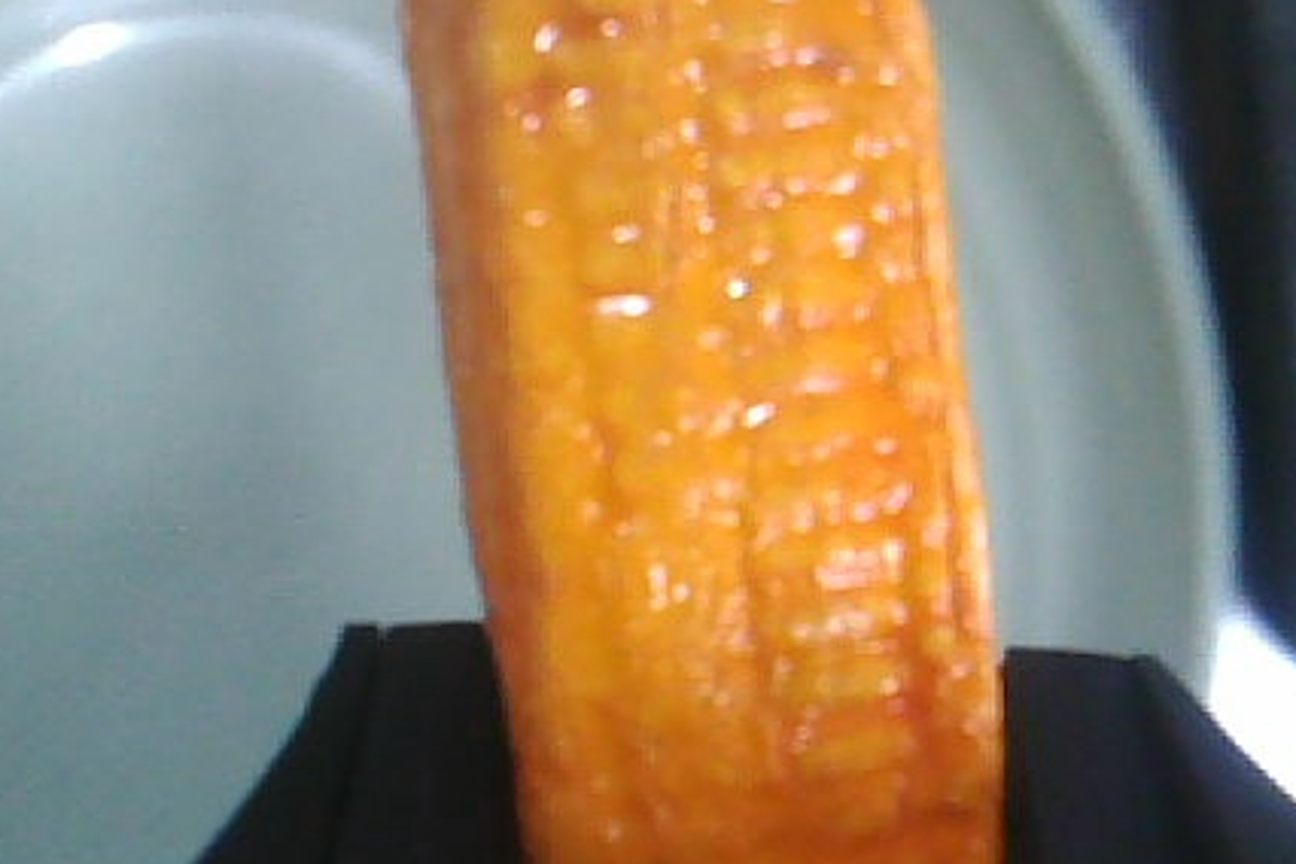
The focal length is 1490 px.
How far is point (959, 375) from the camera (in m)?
0.095
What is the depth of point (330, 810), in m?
0.089
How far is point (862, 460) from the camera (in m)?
0.089
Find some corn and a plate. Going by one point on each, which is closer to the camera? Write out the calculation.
Corn: pixel (673, 65), depth ~ 8.8 cm
Plate: pixel (120, 418), depth ~ 16.2 cm
Compare the depths: 8.8 < 16.2
Closer to the camera: corn
